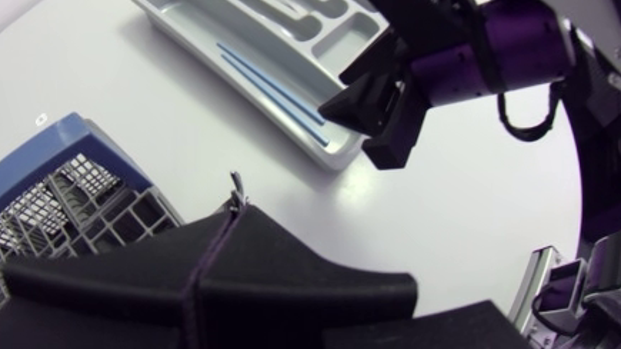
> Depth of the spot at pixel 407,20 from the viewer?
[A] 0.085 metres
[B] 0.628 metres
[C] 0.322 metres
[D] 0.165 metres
D
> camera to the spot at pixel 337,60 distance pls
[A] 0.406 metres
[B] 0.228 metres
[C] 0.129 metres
A
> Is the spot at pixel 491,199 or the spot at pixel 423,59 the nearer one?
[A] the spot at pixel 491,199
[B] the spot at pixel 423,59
B
